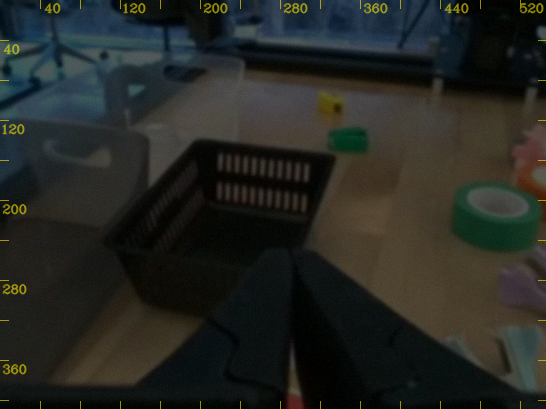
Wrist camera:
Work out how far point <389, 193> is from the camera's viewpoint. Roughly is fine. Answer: About 50 cm.
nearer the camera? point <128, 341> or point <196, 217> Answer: It's point <128, 341>.
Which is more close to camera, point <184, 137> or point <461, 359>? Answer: Going with point <461, 359>.
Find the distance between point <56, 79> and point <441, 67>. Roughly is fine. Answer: 306 cm or so.
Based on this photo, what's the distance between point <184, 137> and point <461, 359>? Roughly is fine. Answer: ~54 cm
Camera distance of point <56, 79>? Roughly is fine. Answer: Maybe 332 cm.
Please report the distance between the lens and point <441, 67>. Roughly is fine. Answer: Close to 72 cm.
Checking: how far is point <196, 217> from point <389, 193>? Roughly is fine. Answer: I'd say 17 cm.
